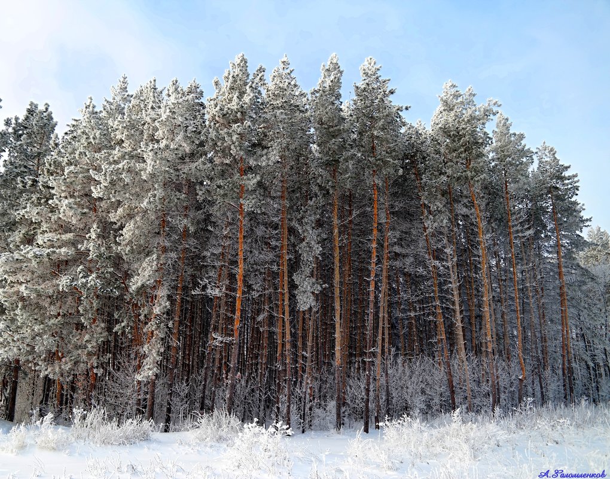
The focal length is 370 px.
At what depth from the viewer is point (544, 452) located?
8.45 meters

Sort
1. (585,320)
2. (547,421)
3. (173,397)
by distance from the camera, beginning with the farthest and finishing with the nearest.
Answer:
(585,320) → (173,397) → (547,421)

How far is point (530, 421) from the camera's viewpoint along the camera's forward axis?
12.5 meters

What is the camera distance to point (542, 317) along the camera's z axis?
2630 cm

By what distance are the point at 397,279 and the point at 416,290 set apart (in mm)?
4823

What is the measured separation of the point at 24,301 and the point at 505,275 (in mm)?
29344

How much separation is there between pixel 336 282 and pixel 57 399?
1434cm

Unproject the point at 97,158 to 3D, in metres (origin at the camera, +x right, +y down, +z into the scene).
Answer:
(-9.74, -3.79, 17.58)

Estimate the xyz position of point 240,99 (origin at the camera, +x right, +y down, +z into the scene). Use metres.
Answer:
(-2.77, -6.03, 16.12)

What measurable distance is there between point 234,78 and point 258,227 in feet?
22.1

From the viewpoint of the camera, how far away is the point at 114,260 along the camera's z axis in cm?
1717

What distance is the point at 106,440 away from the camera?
28.6ft

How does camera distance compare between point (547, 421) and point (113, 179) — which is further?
point (113, 179)

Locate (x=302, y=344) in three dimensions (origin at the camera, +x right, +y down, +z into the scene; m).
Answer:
(-0.15, 5.96, 21.30)

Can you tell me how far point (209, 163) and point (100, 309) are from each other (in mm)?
9193

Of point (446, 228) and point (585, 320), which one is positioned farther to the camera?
point (585, 320)

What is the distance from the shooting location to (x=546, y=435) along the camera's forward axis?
9.94 m

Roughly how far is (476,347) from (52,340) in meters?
25.5

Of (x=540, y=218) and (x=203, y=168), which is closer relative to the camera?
(x=203, y=168)

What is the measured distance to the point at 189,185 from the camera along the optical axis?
699 inches

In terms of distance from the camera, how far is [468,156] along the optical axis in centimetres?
1827

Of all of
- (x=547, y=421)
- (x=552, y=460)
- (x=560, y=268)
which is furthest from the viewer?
(x=560, y=268)

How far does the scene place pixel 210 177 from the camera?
17.0 metres
